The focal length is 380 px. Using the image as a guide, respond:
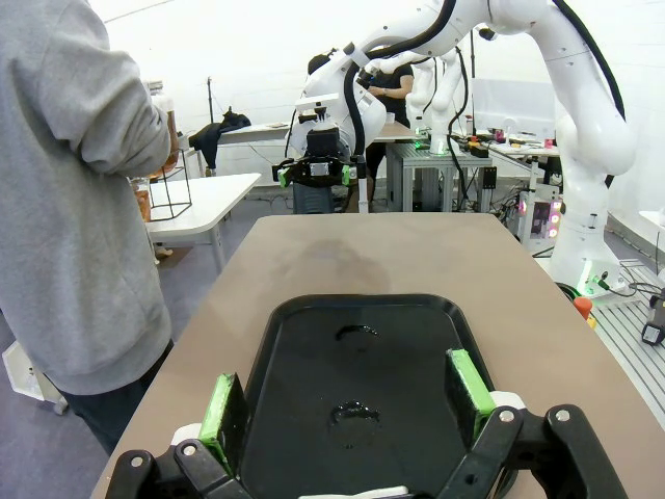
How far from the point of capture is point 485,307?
53.2 cm

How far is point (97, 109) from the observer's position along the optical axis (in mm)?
348

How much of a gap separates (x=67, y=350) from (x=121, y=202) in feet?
0.737

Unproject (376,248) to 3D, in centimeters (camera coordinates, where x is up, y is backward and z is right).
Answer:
(1.4, -72.9, 8.3)

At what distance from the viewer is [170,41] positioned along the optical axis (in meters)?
3.374

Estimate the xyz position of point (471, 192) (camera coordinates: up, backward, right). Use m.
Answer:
(0.458, -2.588, 0.996)

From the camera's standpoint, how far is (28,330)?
372 mm

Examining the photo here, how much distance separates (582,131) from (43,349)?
3.140ft

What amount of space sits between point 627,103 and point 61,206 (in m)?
3.661

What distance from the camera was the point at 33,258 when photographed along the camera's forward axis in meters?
0.352

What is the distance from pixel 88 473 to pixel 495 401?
1.566 m

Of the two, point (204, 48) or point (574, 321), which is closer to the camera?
point (574, 321)

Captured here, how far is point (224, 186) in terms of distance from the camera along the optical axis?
119.9 centimetres

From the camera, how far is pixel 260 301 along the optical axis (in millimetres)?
576

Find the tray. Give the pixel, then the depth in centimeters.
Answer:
[301, 342], 47.8 centimeters

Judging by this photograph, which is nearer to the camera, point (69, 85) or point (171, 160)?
point (69, 85)

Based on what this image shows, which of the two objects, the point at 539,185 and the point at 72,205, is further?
the point at 539,185

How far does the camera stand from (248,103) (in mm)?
3689
